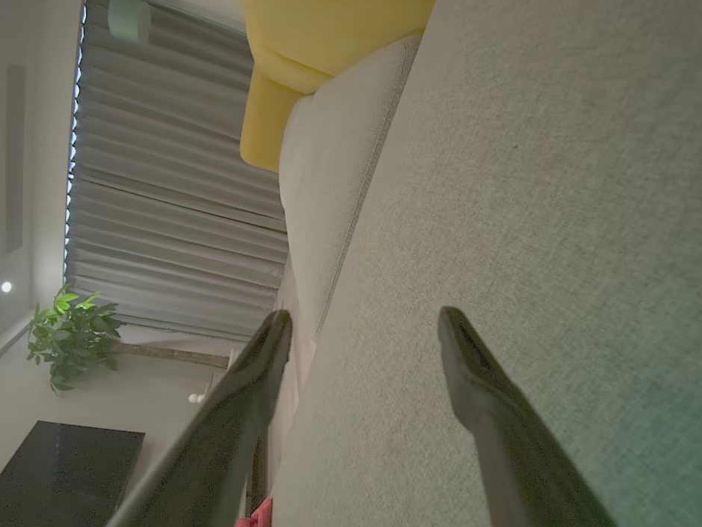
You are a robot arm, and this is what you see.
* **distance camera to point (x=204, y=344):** 3.97 m.
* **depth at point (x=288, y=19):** 0.89 m.
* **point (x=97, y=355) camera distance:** 3.09 m.
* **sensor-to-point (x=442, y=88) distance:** 0.28 m.
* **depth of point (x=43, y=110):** 3.04 m.
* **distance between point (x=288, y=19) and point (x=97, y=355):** 3.26 m.
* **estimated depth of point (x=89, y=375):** 3.09 m.
